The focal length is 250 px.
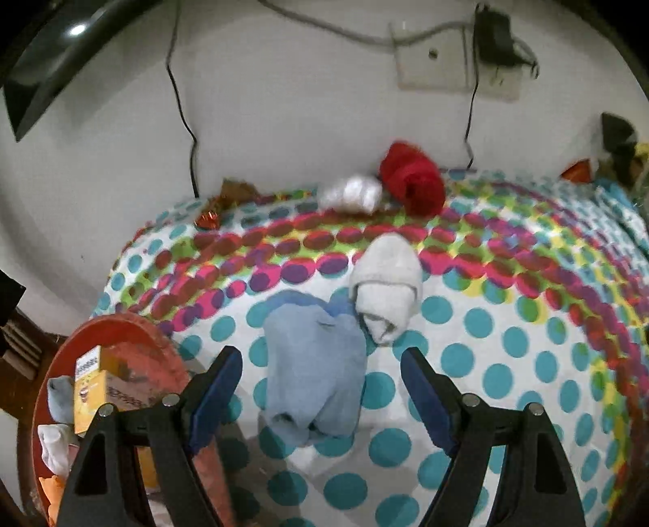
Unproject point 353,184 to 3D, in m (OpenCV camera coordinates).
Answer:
(0.032, -0.092, 0.229)

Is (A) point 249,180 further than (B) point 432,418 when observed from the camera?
Yes

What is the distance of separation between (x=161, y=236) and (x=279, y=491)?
300 mm

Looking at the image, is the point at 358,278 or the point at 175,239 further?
the point at 175,239

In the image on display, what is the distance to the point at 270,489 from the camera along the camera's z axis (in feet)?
0.355

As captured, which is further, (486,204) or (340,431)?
(486,204)

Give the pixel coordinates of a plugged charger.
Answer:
(494, 39)

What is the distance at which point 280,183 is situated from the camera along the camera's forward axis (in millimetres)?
316

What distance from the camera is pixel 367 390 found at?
141 millimetres

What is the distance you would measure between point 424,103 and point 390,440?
32.3 centimetres

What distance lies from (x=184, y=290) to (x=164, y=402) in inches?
7.35

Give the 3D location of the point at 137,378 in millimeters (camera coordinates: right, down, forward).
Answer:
(-168, 91, 171)

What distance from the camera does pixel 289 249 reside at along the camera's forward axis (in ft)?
0.778

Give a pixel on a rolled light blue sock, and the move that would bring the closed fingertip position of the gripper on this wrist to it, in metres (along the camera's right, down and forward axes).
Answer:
(314, 365), offset (-0.002, 0.006, -0.017)

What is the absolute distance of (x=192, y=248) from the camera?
0.259m

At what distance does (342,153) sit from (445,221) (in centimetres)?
15.1

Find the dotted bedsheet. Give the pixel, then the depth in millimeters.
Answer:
(507, 345), 133 millimeters

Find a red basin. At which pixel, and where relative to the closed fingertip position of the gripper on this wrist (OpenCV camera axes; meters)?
[134, 337], offset (-0.177, 0.020, 0.054)

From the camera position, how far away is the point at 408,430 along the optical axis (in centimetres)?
11.9

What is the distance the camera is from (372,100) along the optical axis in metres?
0.224

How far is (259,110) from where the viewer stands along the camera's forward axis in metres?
0.237

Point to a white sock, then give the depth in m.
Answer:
(387,289), 0.154 m
